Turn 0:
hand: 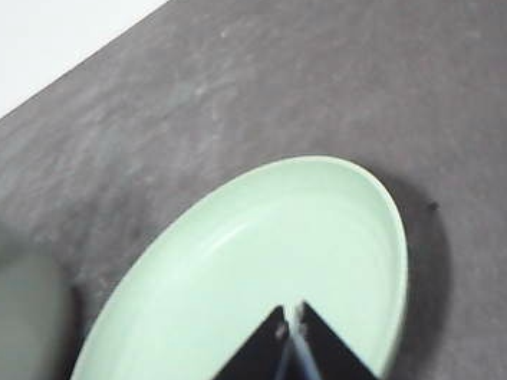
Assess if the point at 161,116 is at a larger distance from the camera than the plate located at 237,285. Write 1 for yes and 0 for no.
1
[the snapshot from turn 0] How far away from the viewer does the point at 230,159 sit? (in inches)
18.2
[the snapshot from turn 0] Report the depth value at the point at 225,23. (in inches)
25.2
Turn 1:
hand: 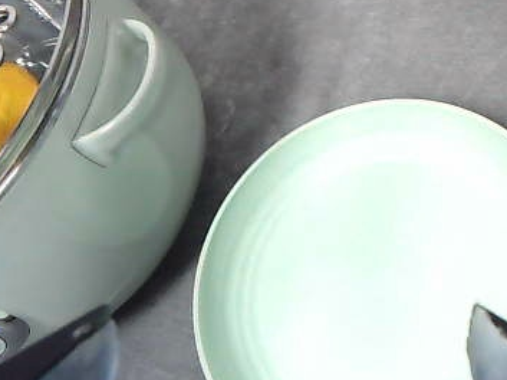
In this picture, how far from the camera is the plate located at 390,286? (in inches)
13.3
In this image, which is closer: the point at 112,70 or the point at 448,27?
point at 112,70
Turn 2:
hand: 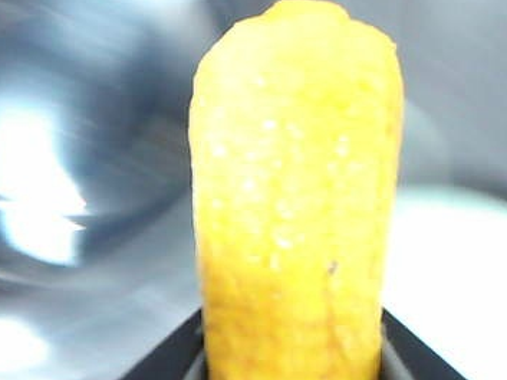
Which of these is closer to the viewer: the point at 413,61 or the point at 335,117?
point at 335,117
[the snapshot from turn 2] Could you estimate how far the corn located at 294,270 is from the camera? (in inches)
3.9
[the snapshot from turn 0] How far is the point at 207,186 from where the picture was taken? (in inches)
18.1
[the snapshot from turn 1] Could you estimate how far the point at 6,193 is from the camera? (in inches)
11.9
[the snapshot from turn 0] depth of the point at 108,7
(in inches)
32.8
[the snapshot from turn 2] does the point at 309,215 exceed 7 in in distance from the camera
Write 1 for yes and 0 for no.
0
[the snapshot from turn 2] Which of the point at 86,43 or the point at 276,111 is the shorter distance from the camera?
point at 276,111
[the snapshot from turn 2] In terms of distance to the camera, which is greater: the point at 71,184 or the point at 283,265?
point at 71,184
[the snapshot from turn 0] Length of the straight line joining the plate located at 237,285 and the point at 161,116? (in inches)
11.0
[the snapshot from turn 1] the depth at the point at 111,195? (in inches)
13.4
